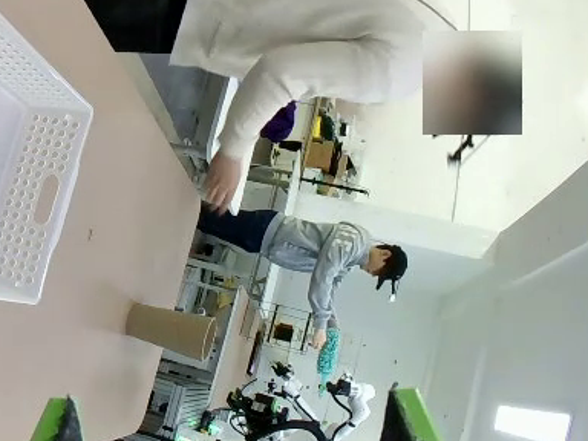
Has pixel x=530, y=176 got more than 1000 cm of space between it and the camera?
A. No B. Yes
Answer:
A
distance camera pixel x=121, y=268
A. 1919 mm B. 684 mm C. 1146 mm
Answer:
C
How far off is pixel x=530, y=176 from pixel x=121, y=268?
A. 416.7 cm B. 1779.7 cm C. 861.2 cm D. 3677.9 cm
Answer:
A
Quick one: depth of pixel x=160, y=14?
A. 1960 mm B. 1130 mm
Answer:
B
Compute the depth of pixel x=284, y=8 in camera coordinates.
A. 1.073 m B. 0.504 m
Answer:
A
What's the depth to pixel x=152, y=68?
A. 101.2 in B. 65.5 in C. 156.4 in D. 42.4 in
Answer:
A
